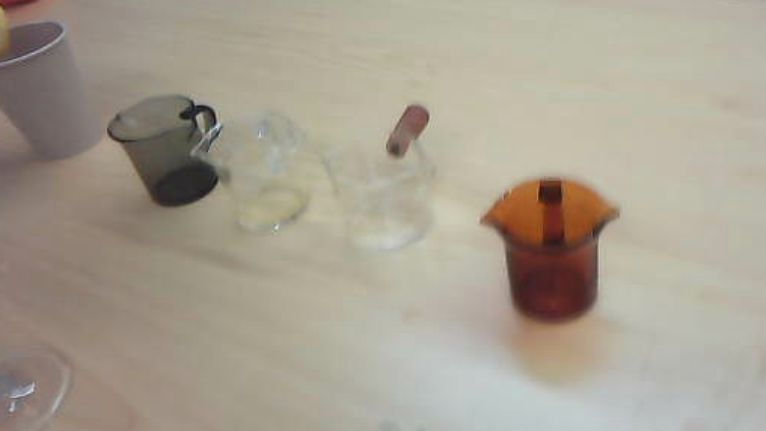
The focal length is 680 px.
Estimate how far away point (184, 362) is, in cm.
38.0
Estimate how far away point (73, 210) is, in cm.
50.5
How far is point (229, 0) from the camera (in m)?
0.787
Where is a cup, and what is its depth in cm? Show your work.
Location: (35, 83)
Edges: (13, 28), (62, 157)
Size in the image = √((62 - 13)² + (157 - 28)²) = 138 px
Physical size ≈ 10.7 cm
Depth = focal length × physical size / size in the image = 680 × 10.7 / 138 = 52.7 cm
